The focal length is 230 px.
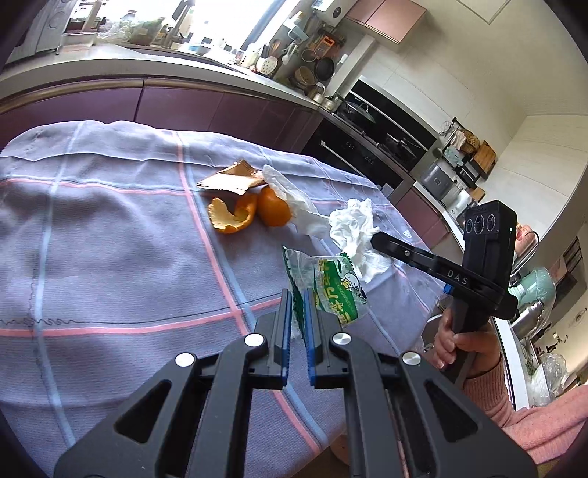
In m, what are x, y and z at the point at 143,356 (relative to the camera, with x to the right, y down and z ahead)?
(-0.096, 0.075, 0.103)

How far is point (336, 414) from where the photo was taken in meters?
0.145

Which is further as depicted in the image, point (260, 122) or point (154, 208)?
point (260, 122)

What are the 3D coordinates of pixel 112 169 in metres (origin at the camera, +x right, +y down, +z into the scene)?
(-0.201, -0.075, 0.178)

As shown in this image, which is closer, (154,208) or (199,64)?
(154,208)

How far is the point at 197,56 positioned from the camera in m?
0.797

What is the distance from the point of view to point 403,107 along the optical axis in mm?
1594

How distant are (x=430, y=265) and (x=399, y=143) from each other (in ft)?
5.181

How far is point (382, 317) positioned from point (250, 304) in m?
0.183

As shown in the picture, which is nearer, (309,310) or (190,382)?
(190,382)

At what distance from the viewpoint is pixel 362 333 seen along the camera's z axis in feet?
0.758

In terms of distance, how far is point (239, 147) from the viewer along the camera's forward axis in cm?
36.1

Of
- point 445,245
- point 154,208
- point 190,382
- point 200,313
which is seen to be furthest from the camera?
point 445,245

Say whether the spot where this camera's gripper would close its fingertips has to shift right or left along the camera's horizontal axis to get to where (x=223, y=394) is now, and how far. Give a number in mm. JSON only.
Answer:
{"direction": "left", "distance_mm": 20}

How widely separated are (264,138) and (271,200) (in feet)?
3.550

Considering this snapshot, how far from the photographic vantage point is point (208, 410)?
4.3 centimetres

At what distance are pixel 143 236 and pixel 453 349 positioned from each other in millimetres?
321

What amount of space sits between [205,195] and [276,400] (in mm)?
223

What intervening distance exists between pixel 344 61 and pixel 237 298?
2259 mm

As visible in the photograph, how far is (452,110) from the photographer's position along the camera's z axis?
1482 mm

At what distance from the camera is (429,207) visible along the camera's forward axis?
143.8 centimetres

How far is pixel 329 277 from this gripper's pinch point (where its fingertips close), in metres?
0.024

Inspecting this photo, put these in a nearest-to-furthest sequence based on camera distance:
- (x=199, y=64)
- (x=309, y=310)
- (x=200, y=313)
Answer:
(x=309, y=310)
(x=200, y=313)
(x=199, y=64)

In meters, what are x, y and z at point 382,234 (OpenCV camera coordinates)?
(0.084, -0.003, 0.210)

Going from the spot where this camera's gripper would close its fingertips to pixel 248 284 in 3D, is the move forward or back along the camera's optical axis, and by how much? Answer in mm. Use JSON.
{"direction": "forward", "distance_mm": 68}

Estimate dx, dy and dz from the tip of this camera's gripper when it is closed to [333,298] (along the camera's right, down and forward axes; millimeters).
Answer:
(23, 2, 2)

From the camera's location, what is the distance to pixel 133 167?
7.95 inches
